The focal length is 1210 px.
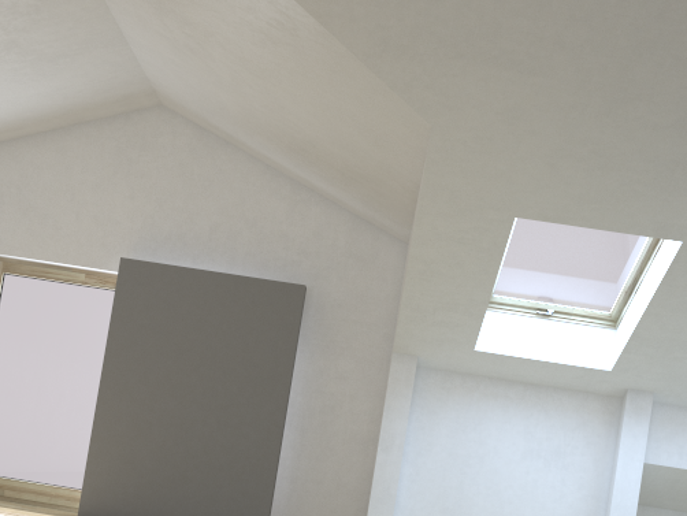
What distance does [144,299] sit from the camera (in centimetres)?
1036

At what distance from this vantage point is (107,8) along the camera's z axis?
28.7ft

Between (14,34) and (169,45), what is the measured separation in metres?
1.10

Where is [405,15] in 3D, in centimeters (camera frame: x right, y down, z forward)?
(31, -122, 636)

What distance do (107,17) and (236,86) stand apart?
1.05 metres

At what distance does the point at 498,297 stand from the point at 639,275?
3.65ft

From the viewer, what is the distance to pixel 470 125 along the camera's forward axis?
7027 millimetres

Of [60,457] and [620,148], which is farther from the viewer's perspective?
[60,457]

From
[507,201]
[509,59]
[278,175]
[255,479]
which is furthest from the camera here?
[278,175]

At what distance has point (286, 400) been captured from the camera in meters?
10.2

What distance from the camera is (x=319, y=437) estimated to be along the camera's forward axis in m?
10.4

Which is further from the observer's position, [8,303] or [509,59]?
[8,303]

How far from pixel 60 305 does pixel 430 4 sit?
18.9ft

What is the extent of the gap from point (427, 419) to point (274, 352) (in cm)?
149

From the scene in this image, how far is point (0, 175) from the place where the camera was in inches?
429

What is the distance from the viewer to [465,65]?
661 centimetres

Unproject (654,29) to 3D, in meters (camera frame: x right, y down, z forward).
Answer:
(1.53, -1.11, 6.19)

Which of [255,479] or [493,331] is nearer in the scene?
[493,331]

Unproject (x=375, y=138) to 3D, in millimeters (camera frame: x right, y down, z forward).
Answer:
(206, -761, 8023)

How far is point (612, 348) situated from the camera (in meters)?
9.30

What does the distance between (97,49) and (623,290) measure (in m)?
4.33

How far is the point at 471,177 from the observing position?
7441 millimetres

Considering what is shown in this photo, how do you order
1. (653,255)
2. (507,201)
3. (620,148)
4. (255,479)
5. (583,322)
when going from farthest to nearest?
1. (255,479)
2. (583,322)
3. (653,255)
4. (507,201)
5. (620,148)
